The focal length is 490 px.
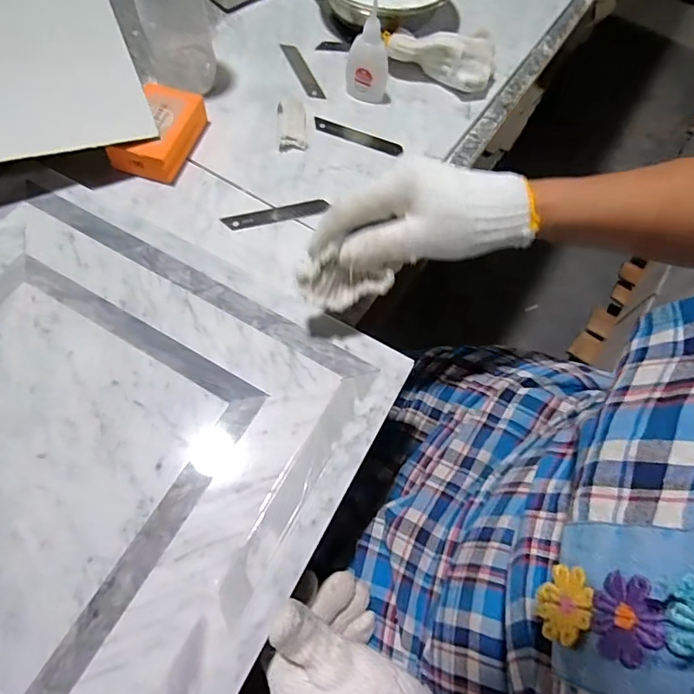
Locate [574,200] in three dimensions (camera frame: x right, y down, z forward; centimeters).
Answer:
(15.1, -9.8, 33.1)

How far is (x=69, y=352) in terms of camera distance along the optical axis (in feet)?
1.173

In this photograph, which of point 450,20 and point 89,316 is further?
point 450,20

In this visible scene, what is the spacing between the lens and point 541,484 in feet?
0.873

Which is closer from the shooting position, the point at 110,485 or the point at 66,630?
the point at 66,630

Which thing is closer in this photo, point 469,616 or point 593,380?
point 469,616

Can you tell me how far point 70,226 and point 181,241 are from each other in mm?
97

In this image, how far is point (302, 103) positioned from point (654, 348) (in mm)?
430

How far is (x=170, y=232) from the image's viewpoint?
1.362 feet

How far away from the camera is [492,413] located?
1.336ft

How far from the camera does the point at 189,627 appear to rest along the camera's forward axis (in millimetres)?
291

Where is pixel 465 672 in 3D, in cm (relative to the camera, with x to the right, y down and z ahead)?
(6.8, 18.9, 30.0)

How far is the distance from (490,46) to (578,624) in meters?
0.560

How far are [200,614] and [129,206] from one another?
1.094 ft

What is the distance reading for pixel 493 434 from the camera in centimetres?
39.6

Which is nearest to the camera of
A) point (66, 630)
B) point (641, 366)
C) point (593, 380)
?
point (641, 366)

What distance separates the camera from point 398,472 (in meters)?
0.457

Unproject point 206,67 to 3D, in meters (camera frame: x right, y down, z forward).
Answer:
(-0.150, -0.298, 0.499)

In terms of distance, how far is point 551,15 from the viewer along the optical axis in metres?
0.638

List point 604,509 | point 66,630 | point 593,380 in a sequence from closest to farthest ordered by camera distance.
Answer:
point 604,509
point 66,630
point 593,380

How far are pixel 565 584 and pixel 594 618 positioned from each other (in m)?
0.016

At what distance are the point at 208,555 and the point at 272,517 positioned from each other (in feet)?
0.146

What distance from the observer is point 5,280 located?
37.7cm
